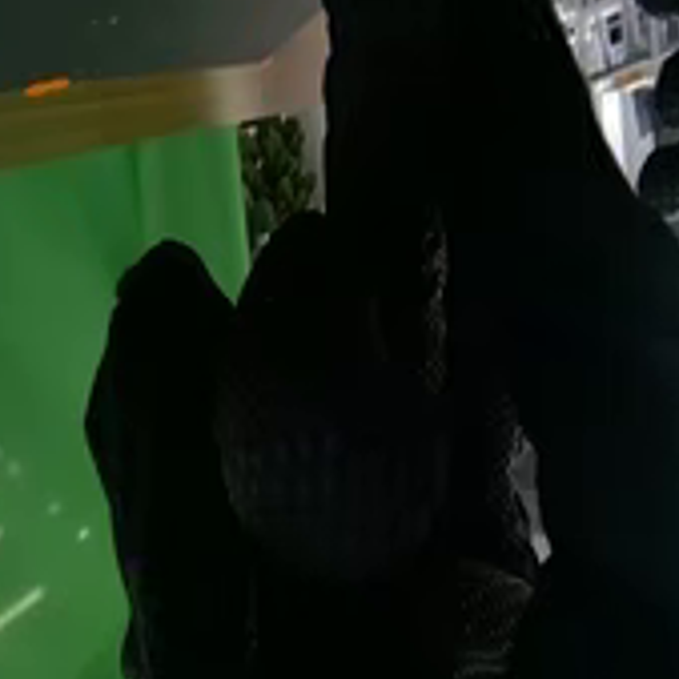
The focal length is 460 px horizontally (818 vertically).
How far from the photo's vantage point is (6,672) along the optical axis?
3.390 ft

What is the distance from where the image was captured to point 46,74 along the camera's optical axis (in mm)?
234

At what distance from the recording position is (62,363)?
1140 millimetres

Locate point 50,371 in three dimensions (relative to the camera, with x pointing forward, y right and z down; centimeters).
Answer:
(111.7, -72.5, 4.5)

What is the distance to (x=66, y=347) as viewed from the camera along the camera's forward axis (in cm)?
114.7

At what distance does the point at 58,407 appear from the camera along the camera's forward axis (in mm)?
1131

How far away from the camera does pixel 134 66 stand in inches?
10.49

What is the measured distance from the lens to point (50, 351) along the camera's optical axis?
3.667 ft

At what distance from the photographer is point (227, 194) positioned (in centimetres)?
142.2

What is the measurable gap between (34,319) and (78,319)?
103mm

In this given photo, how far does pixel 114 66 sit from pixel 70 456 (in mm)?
1088

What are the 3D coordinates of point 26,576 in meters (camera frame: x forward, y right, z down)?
(1.071, -0.744, 0.316)

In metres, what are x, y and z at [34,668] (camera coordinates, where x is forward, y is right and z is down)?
(1.080, -0.726, 0.440)

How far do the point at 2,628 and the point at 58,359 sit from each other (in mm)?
361

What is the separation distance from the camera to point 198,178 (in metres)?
1.38
